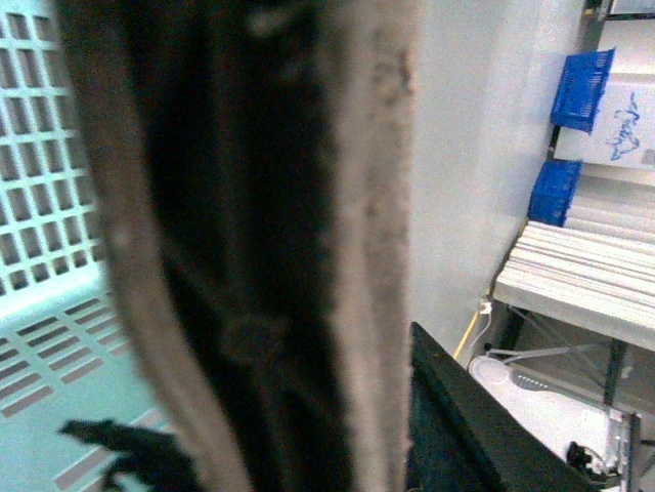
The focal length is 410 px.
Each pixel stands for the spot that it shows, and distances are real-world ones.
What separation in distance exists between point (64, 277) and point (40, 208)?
0.167 ft

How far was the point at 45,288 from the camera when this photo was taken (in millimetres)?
282

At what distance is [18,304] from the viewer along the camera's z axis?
272 mm

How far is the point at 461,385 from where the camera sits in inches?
3.02

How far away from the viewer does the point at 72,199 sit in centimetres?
28.7

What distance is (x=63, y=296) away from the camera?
0.955 ft

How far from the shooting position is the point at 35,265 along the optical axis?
277 millimetres

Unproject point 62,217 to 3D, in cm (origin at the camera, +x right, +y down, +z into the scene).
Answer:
(-18.6, -2.4, 28.5)

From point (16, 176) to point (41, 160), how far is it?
0.058ft

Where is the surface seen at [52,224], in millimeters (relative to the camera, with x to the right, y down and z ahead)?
(-191, -19, 281)

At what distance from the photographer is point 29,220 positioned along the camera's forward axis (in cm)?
27.0

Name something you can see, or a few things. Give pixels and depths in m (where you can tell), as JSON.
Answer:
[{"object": "handle", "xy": [358, 205]}, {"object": "basket wall", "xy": [50, 205], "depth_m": 0.277}]

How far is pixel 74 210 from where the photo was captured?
0.289 meters
